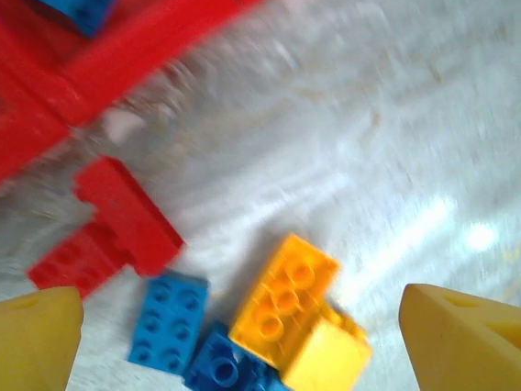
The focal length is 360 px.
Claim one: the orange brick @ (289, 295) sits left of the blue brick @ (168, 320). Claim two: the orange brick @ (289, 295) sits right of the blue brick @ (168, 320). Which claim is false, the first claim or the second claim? the first claim
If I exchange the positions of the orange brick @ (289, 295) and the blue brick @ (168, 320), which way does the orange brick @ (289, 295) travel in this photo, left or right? left
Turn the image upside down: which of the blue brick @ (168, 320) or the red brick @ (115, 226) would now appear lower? the red brick
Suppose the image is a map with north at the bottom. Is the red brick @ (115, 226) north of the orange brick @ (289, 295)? no
